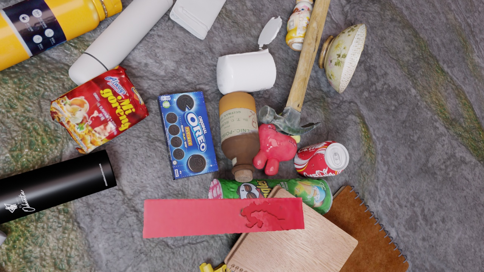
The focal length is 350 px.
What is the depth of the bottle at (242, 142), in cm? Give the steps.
Edges: (236, 91), (243, 182)
Real size: about 16.0 cm
Size in the image = sqrt((243 - 236)^2 + (182 - 91)^2) = 91 px
Distance = focal length * real size / size in the image = 350 * 16.0 / 91 = 61.5 cm
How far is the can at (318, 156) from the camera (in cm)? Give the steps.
Edges: (294, 164), (349, 155)
Real size: about 10.7 cm
Size in the image = sqrt((349 - 294)^2 + (164 - 155)^2) = 56 px
Distance = focal length * real size / size in the image = 350 * 10.7 / 56 = 66.9 cm
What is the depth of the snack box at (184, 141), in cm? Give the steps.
Edges: (179, 93), (196, 175)
Real size: about 14.9 cm
Size in the image = sqrt((196 - 179)^2 + (175 - 93)^2) = 84 px
Distance = focal length * real size / size in the image = 350 * 14.9 / 84 = 62.1 cm
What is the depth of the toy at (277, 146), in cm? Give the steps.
Edges: (272, 123), (272, 175)
Real size: about 10.1 cm
Size in the image = 175 - 123 = 52 px
Distance = focal length * real size / size in the image = 350 * 10.1 / 52 = 68.0 cm
